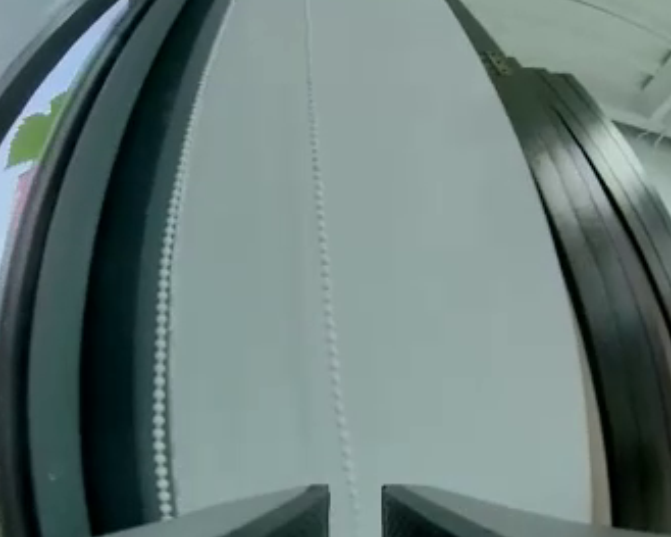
Is the point at (178, 315) in excess of 10 inches from the lens? Reply YES or NO.

NO.

Can you tell if the point at (423, 139) is closer to the camera than the white wall at (459, 274)? Reply YES or NO.

NO.

What's the depth of the point at (578, 403) in this frame? (Unit: inches)

5.4

Along the viewing direction, how far away is the point at (164, 76)? (Unit: inches)

8.7

How far is the point at (292, 58) from me, looking through this camera? (Unit: inches)

10.5

Looking from the camera, how much further away is the point at (119, 92) than the point at (186, 478)? (Unit: inches)

1.5

